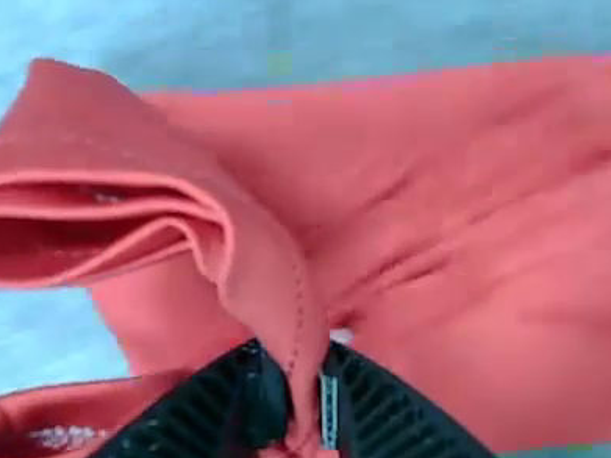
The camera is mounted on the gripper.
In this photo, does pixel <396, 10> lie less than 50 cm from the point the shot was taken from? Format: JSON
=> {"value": true}
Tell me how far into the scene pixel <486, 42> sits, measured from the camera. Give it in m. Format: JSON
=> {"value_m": 0.203}
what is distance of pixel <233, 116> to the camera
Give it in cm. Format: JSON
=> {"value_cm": 18.2}
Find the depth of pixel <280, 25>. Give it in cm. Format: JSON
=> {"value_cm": 20.1}
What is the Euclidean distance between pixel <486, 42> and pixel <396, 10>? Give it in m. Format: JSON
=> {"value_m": 0.028}
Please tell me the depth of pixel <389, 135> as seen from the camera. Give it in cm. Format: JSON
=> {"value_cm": 18.0}
